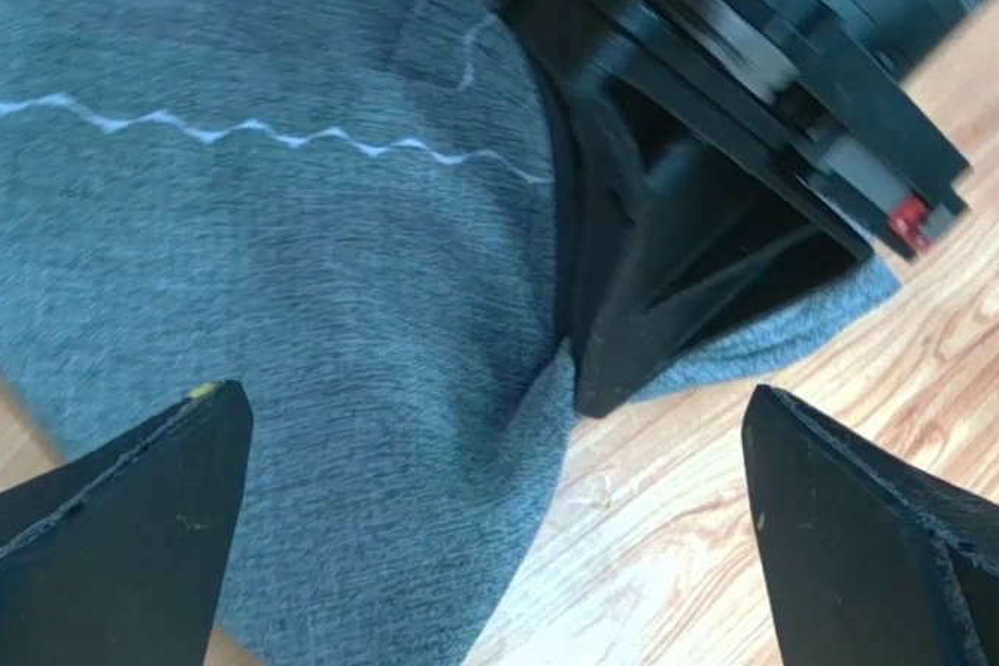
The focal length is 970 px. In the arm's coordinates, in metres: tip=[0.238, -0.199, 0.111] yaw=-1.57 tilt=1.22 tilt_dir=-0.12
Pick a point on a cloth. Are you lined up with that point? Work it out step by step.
Cloth: pixel (178, 88)
Spot straight below the gripper: (382, 487)
Gap right in the image ≈ -0.058 m
Gap up in the image ≈ 0.101 m
Image right, in the arm's axes = (cos(yaw), sin(yaw)) = (cos(-1.57), sin(-1.57)) = (0.001, -1.000)
Image up, in the arm's axes = (-sin(yaw), cos(yaw)) = (1.000, 0.001)
Move = gap right × image right + gap up × image up = -0.058 × (0.001, -1.000) + 0.101 × (1.000, 0.001) = (0.101, 0.058) m
Goal = tip + move = (0.238, -0.199) + (0.101, 0.058) = (0.339, -0.141) m
Distance to move = √(0.101² + 0.058²) = 0.116 m
Lined up (within 0.02 m)? 0.116 ≥ 0.02, so no
